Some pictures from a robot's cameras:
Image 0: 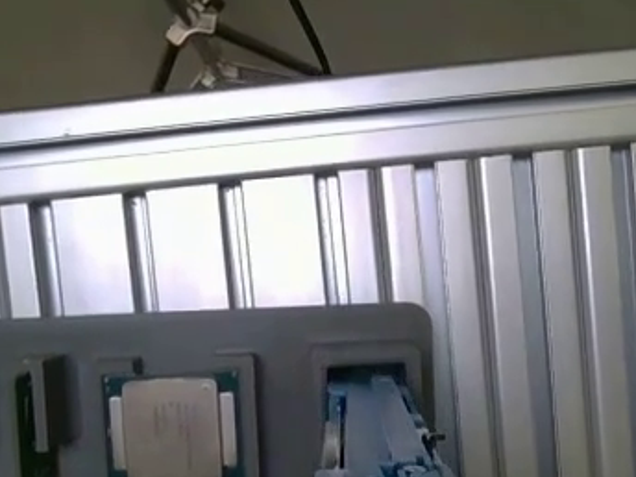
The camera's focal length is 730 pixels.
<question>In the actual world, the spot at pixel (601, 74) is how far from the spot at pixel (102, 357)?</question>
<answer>Best guess: 23.0 centimeters.</answer>
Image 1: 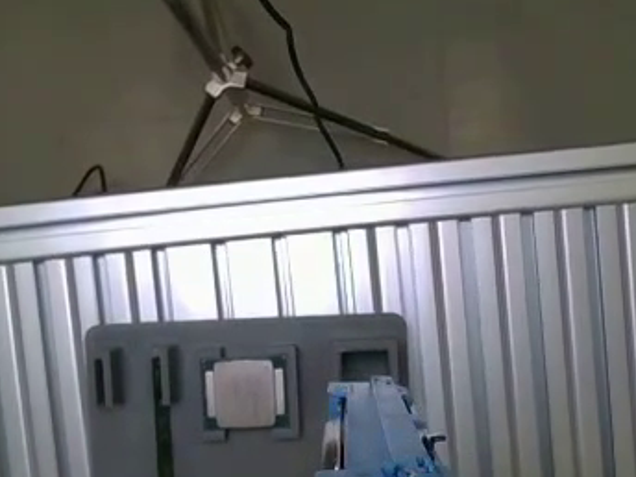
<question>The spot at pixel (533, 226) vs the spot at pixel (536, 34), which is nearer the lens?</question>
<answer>I'd say the spot at pixel (533, 226).</answer>
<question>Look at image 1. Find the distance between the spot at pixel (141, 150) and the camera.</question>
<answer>Maybe 128.1 centimeters.</answer>
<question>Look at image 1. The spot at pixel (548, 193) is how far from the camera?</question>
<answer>The spot at pixel (548, 193) sits about 46.6 centimeters away.</answer>
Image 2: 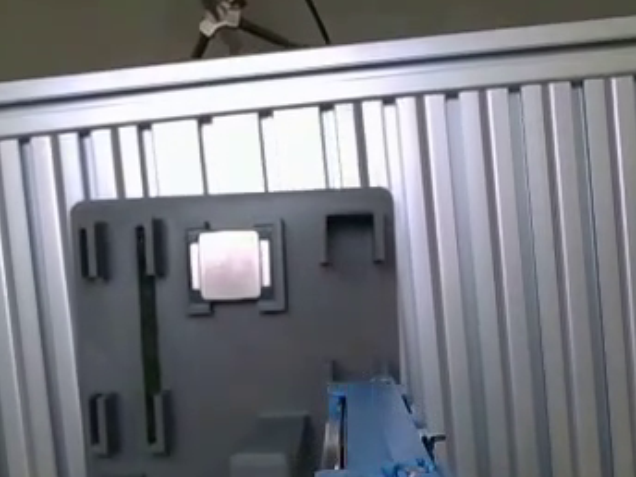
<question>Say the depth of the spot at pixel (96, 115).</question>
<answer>Approximately 47.6 centimeters.</answer>
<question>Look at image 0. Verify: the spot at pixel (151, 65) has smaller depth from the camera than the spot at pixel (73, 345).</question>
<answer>no</answer>
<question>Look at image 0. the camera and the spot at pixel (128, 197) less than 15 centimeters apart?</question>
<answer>no</answer>
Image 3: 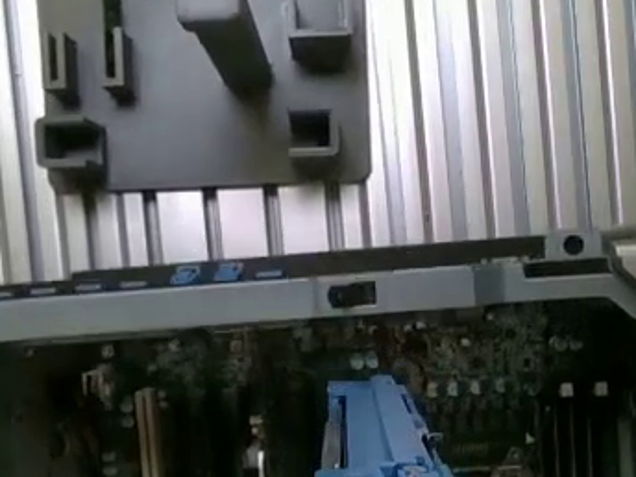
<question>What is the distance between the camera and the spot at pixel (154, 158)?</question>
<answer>It's 46.6 centimeters away.</answer>
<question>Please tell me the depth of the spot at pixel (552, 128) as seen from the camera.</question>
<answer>Maybe 46.7 centimeters.</answer>
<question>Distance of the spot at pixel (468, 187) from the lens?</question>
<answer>About 46.6 centimeters from the camera.</answer>
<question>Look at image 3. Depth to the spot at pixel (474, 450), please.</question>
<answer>Its depth is about 44.0 centimeters.</answer>
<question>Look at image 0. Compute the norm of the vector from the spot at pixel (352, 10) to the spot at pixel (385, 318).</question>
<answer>I'd say 89.5 centimeters.</answer>
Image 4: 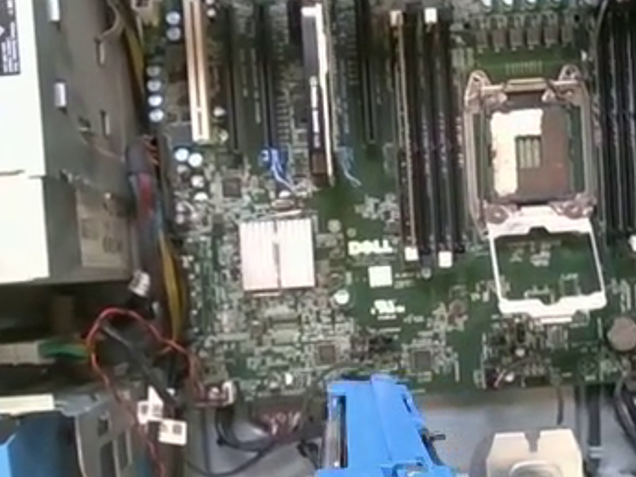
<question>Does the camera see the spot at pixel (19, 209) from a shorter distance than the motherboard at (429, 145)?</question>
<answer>yes</answer>
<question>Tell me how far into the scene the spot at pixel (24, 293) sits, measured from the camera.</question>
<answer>Somewhere near 38.8 centimeters.</answer>
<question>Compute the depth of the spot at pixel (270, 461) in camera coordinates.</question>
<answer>About 45.4 centimeters.</answer>
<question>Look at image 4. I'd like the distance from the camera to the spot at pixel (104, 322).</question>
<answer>I'd estimate 37.0 centimeters.</answer>
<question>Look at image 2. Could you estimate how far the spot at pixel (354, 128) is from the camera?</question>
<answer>About 47.2 centimeters from the camera.</answer>
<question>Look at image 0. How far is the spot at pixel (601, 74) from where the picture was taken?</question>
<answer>29.7 centimeters or so.</answer>
